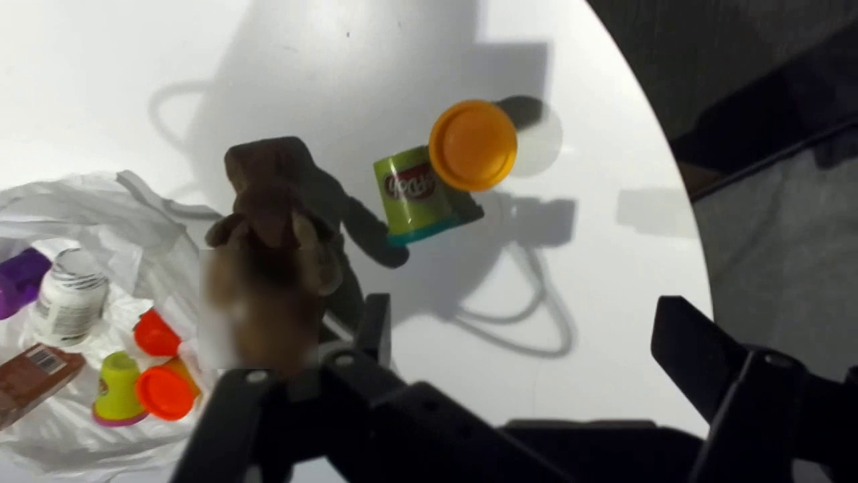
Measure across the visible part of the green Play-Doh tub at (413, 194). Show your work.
Physical span ≈ 5.6 cm
Opposite edges: (398, 154), (424, 238)
Span in pixels = √((424 - 398)² + (238 - 154)²) = 88 px
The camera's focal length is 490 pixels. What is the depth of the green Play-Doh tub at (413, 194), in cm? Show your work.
Distance = focal length × physical span / span in pixels = 490 × 5.6 / 88 = 31.2 cm
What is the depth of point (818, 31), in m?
0.926
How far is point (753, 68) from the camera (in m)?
0.970
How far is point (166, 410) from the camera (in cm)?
42.1
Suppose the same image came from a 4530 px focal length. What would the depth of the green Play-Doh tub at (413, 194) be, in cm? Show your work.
Distance = focal length × physical span / span in pixels = 4530 × 5.6 / 88 = 288.3 cm
